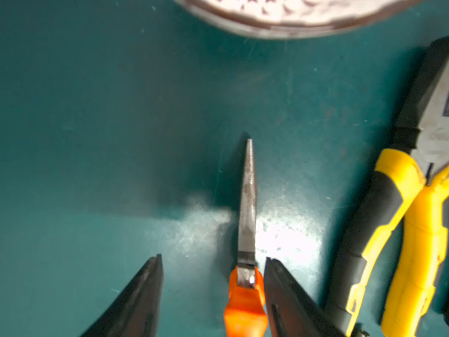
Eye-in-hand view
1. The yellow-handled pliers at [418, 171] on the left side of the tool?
no
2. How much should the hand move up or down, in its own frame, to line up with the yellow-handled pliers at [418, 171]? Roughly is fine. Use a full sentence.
The up/down move of the end effector in its own frame that lines it up with the yellow-handled pliers at [418, 171] is 43 mm up.
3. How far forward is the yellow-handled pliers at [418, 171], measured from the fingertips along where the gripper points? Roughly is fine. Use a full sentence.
The forward offset of the yellow-handled pliers at [418, 171] from the gripper's fingertips along the gripper's axis is 18 mm.
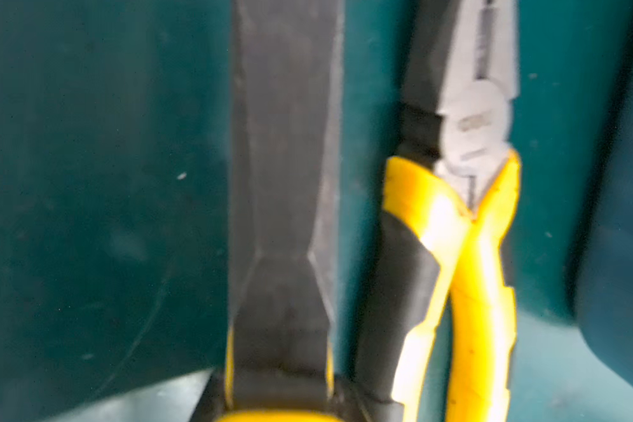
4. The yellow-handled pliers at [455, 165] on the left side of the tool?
no
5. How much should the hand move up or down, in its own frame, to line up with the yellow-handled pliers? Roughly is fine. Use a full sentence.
The up/down move of the end effector in its own frame that lines it up with the yellow-handled pliers is 43 mm up.
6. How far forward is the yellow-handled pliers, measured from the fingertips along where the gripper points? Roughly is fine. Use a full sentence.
The forward offset of the yellow-handled pliers from the gripper's fingertips along the gripper's axis is 23 mm.
